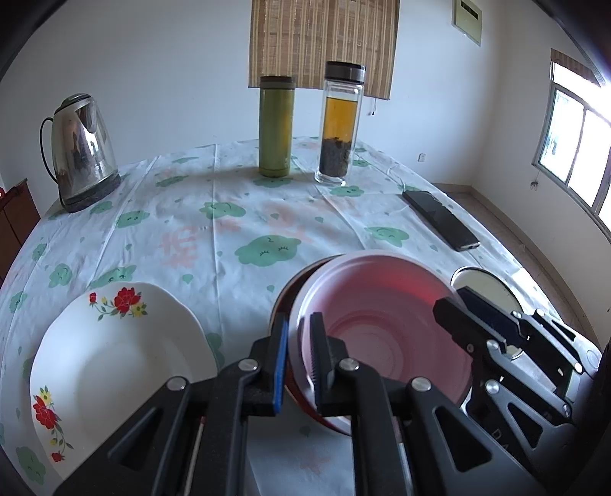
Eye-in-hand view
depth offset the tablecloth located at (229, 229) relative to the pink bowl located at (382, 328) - 118mm
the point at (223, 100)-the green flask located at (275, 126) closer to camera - The green flask located at (275, 126)
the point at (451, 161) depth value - 2159mm
